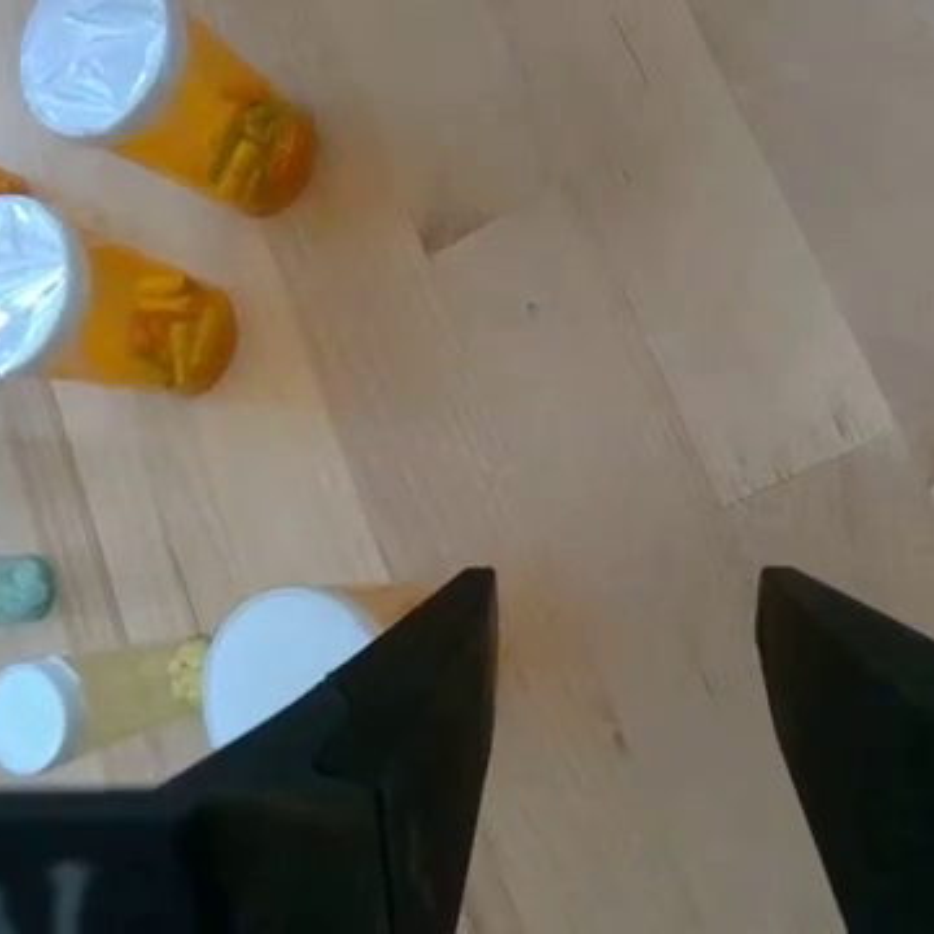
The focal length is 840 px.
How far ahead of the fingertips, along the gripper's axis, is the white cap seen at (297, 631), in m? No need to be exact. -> Close to 0.05 m.
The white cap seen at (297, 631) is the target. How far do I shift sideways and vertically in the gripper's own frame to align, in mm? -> The sideways and vertical offset from the gripper's axis to the white cap seen at (297, 631) is 64 mm left and 35 mm down.
